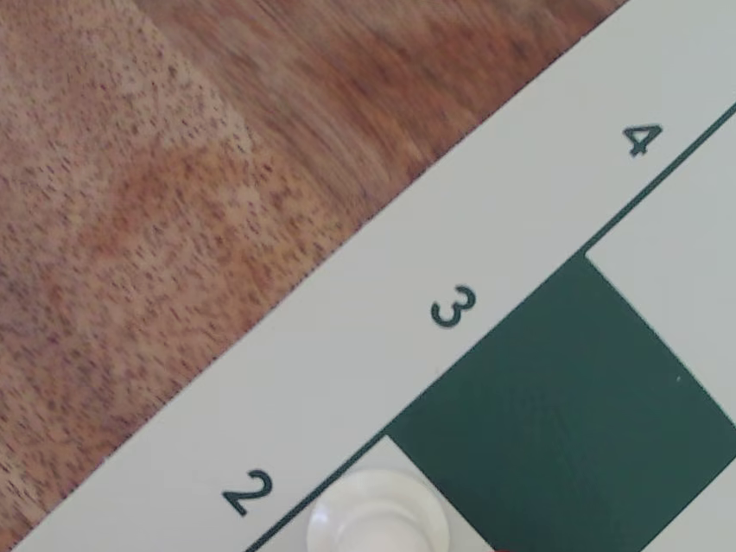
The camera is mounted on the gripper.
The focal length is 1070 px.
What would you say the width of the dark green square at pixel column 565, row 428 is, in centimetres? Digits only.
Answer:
3.6
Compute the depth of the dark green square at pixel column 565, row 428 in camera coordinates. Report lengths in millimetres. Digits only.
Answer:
142
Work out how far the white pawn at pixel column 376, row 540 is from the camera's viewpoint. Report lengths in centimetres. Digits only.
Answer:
13.3
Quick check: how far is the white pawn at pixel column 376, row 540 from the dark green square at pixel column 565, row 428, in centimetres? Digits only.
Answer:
3.0
